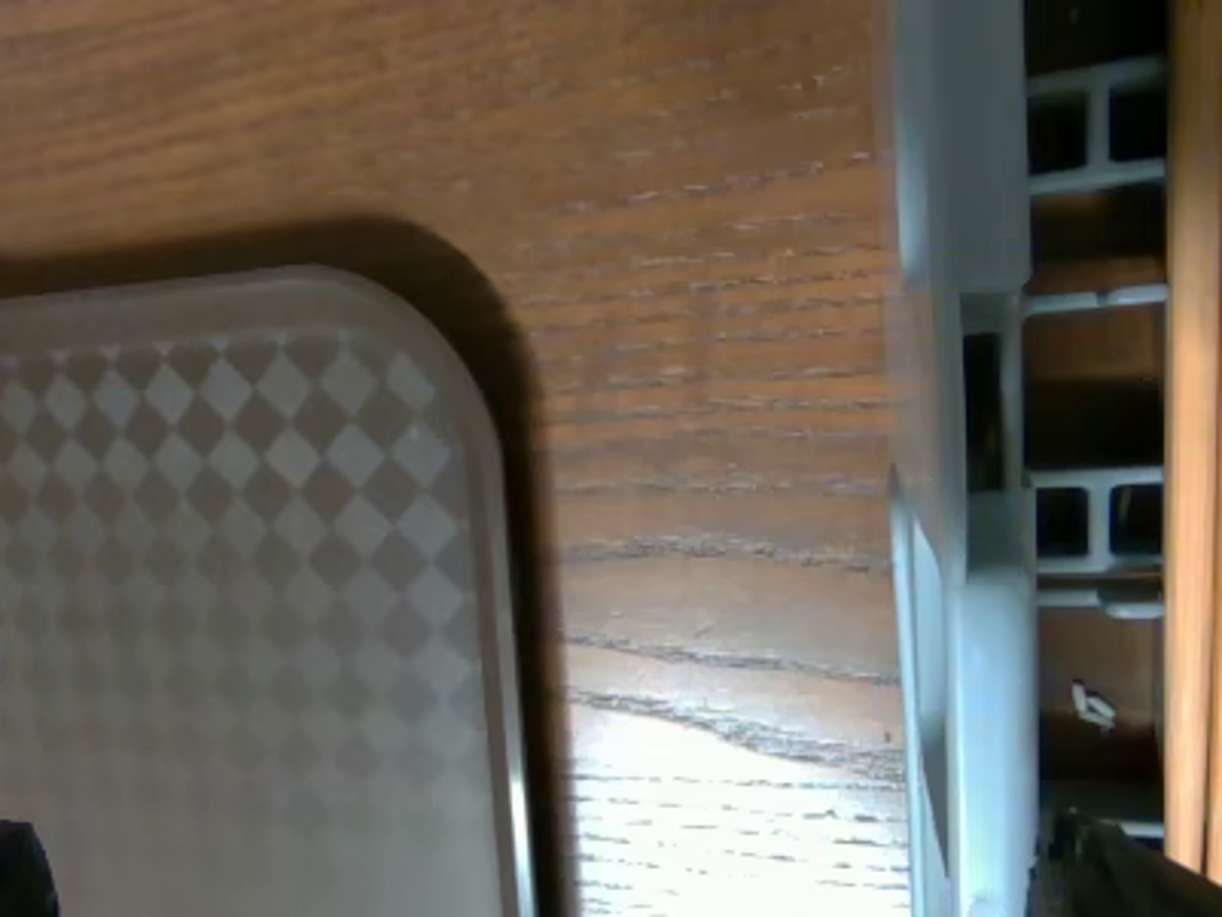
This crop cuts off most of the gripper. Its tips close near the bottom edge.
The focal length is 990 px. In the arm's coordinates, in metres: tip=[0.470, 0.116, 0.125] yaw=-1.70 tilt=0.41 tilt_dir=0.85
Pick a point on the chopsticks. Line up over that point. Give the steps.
Chopsticks: at (1202, 428)
Spot straight below the gripper: (733, 587)
Gap right in the picture ≈ 0.076 m
Gap up in the picture ≈ 0.040 m
Picture right, in the arm's axes = (cos(yaw), sin(yaw)) = (cos(-1.70), sin(-1.70)) = (-0.129, -0.992)
Picture up, in the arm's axes = (-sin(yaw), cos(yaw)) = (0.992, -0.129)
Move = gap right × picture right + gap up × picture up = 0.076 × (-0.129, -0.992) + 0.040 × (0.992, -0.129) = (0.030, -0.081) m
Goal = tip + move = (0.470, 0.116) + (0.030, -0.081) = (0.500, 0.035) m
Length of the move = √(0.030² + (-0.081)²) = 0.086 m
Lined up already (within 0.02 m)? 0.086 ≥ 0.02, so no
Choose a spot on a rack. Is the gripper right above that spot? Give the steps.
Rack: at (958, 610)
Spot straight below the gripper: (733, 587)
Gap right in the picture ≈ 0.038 m
Gap up in the picture ≈ 0.025 m (measured in the arm's xy plane; from this camera angle, the point appears below the landing spot)
Picture right, in the arm's axes = (cos(yaw), sin(yaw)) = (cos(-1.70), sin(-1.70)) = (-0.129, -0.992)
Picture up, in the arm's axes = (-sin(yaw), cos(yaw)) = (0.992, -0.129)
Move = gap right × picture right + gap up × picture up = 0.038 × (-0.129, -0.992) + 0.025 × (0.992, -0.129) = (0.020, -0.041) m
Goal = tip + move = (0.470, 0.116) + (0.020, -0.041) = (0.490, 0.075) m
Length of the move = √(0.020² + (-0.041)²) = 0.046 m
Lined up (within 0.02 m)? 0.046 ≥ 0.02, so no
